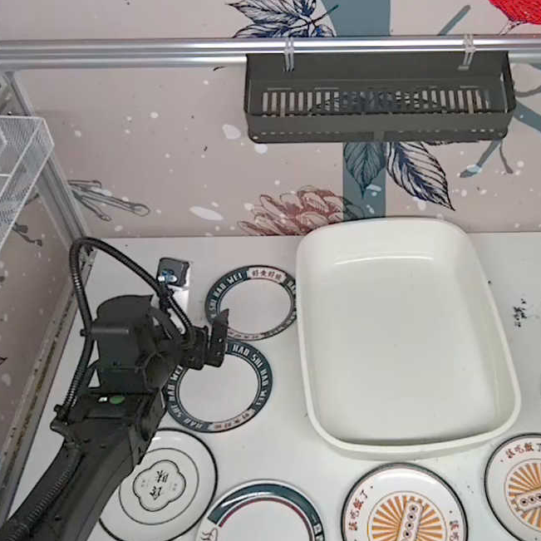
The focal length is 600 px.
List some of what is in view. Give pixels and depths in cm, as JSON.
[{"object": "horizontal aluminium frame bar", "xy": [459, 51], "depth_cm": 92.2}, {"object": "black wire shelf basket", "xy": [322, 97], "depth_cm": 95.7}, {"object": "white plastic bin", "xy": [406, 349], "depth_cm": 105.3}]
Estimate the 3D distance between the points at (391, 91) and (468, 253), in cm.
32.3
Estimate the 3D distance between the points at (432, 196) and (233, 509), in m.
0.700
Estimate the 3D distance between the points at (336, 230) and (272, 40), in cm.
34.5
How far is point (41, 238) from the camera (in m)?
1.150
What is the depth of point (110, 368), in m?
0.650
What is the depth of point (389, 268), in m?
1.169
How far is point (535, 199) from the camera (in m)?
1.216
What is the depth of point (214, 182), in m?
1.182
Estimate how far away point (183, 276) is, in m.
0.735
